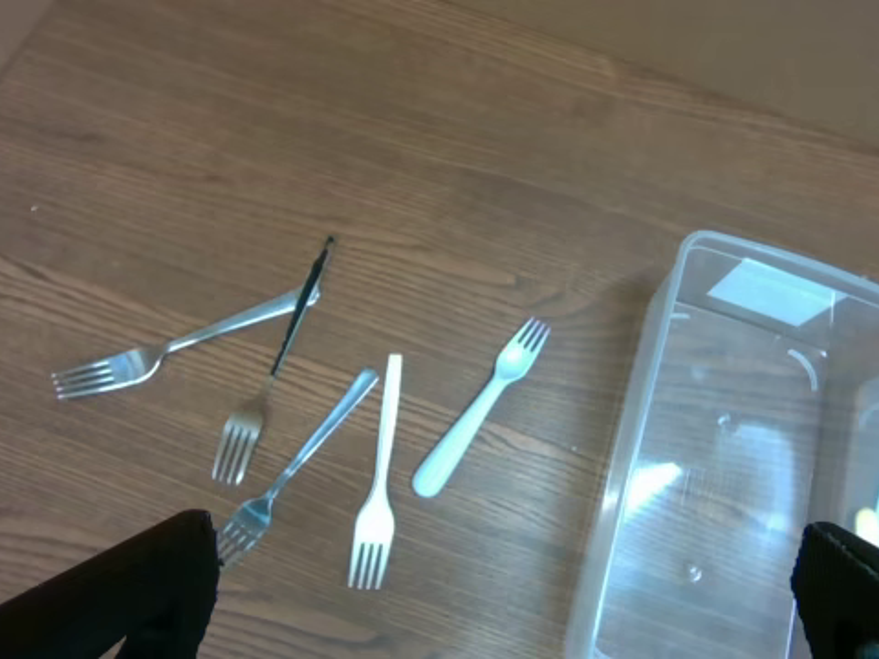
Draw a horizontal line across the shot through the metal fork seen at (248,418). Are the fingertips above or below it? below
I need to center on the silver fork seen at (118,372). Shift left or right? left
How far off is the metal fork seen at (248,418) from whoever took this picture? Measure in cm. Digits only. 43.4
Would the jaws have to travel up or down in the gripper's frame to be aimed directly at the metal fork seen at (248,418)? down
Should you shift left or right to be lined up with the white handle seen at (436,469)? left
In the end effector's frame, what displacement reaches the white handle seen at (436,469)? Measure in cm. 5.4 left; 21.2 down; 27.8 forward
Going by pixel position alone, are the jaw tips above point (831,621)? yes
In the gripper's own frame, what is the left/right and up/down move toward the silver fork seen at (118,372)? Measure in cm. 28.8 left; 14.6 down
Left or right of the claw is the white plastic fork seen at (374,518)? left
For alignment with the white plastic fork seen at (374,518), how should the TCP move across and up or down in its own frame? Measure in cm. 9.6 left; 23.4 down
